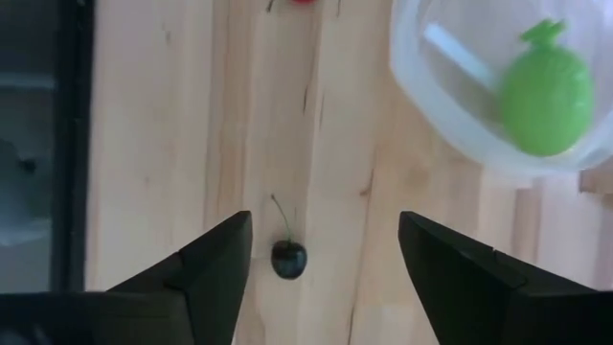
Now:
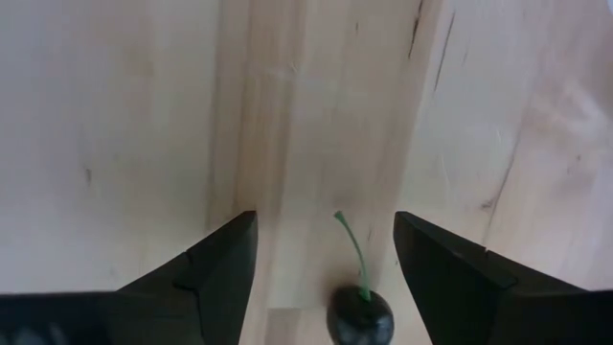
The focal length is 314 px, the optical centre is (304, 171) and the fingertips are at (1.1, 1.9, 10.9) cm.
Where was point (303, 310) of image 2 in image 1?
[260, 260]
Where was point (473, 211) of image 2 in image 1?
[356, 197]
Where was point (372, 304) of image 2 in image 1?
[293, 245]
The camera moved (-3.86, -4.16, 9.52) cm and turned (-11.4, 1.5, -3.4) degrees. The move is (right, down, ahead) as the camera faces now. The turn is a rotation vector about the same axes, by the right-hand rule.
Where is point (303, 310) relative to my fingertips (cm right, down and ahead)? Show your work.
Match in image 1: (260, 260)
Lens distortion: small
With the camera's turn undone = (260, 260) rotated by (11.4, -1.5, 3.4) degrees = (250, 193)
Parallax in y = 193 − 310 = -117 px
Pixels from centre = 193 − 171 = 22 px
Depth = (focal length × move down − pixels from centre × move ahead) ÷ parallax = (314 × (-4.16) − 22 × 9.52) ÷ (-117) = (-1306.24 − 209.44) ÷ (-117) = -1515.68 ÷ (-117) = 13.0 cm
Right of the camera = (x − centre x) × depth ÷ focal length = (303 − 304) × 13.0 ÷ 314 = 0.0 cm
Down from the camera = (y − centre y) × depth ÷ focal length = (310 − 171) × 13.0 ÷ 314 = 5.8 cm
Offset = (right, down, depth) − fingertips = (0.0, 5.8, 13.0) − (1.1, 1.9, 10.9) = (-1.1, 3.9, 2.1) cm
Between the fingers? no
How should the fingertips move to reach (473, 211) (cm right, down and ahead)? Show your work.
Match in image 1: (356, 197)
Lens distortion: small
With the camera's turn undone = (356, 197) rotated by (11.4, -1.5, 3.4) degrees = (348, 137)
Parallax in x = 348 − 473 = -125 px
Pixels from centre = 348 − 304 = 44 px
Depth = (focal length × move right − pixels from centre × move ahead) ÷ parallax = (314 × (-3.86) − 44 × 9.52) ÷ (-125) = (-1212.04 − 418.88) ÷ (-125) = -1630.92 ÷ (-125) = 13.0 cm
Right of the camera = (x − centre x) × depth ÷ focal length = (473 − 304) × 13.0 ÷ 314 = 7.0 cm
Down from the camera = (y − centre y) × depth ÷ focal length = (211 − 171) × 13.0 ÷ 314 = 1.7 cm
Offset = (right, down, depth) − fingertips = (7.0, 1.7, 13.0) − (1.1, 1.9, 10.9) = (5.9, -0.2, 2.1) cm
Between the fingers? no
